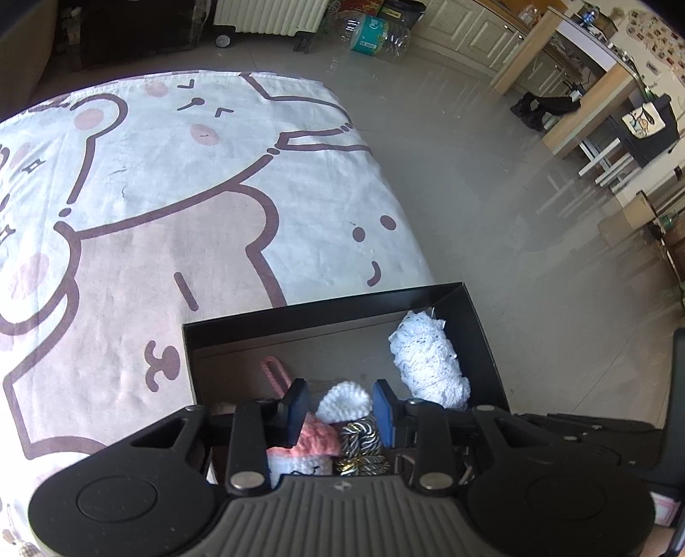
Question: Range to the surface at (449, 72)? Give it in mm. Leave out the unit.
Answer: 1212

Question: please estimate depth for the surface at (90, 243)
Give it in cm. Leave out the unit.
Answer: 20.8

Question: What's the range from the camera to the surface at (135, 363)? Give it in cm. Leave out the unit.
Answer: 19.3

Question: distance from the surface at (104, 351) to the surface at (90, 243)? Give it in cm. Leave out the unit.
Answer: 10.0

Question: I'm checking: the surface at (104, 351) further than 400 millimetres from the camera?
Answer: No.

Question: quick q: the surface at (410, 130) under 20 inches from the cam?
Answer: No.

